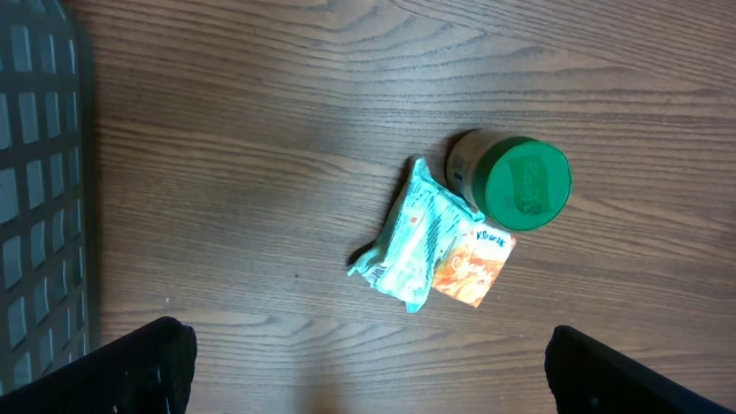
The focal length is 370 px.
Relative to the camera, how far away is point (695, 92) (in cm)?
34.5

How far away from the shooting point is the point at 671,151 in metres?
0.359

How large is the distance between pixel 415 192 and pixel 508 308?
18.0 cm

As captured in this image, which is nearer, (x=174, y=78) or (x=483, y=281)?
(x=174, y=78)

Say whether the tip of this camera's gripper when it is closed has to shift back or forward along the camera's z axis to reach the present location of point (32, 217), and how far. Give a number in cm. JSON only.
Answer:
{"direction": "forward", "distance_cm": 10.9}

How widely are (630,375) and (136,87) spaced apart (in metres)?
0.337

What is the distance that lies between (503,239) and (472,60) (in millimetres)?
157

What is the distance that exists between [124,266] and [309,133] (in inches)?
7.87

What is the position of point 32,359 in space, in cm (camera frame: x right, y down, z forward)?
(-19.7, 8.9, 21.7)

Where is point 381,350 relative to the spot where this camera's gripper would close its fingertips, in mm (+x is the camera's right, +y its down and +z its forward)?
(13, 113, 288)

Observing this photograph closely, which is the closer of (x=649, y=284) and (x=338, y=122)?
(x=338, y=122)

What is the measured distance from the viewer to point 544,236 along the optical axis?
0.369 metres

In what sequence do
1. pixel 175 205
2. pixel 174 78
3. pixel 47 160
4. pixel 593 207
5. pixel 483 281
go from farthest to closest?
pixel 593 207 > pixel 483 281 > pixel 175 205 > pixel 174 78 > pixel 47 160

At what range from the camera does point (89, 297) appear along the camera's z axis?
0.956ft

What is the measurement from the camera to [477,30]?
0.305 meters

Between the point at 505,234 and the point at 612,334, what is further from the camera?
the point at 612,334

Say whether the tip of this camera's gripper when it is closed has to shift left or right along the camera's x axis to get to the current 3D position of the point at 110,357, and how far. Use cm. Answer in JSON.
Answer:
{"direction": "left", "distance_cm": 4.8}

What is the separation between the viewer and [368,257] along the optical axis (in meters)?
0.329

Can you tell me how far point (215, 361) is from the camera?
36.4 centimetres

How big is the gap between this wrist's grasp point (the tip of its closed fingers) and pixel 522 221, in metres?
0.205

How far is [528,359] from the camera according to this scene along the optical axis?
1.354 ft

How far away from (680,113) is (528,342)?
27.1cm

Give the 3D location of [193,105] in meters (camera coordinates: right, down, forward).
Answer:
(-0.138, -0.081, 0.293)

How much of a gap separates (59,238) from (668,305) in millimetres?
571

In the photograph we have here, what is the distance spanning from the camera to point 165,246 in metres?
0.324

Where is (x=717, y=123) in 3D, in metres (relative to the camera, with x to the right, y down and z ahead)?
(0.336, -0.081, 0.357)

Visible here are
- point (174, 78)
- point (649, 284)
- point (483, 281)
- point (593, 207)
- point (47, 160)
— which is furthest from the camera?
point (649, 284)
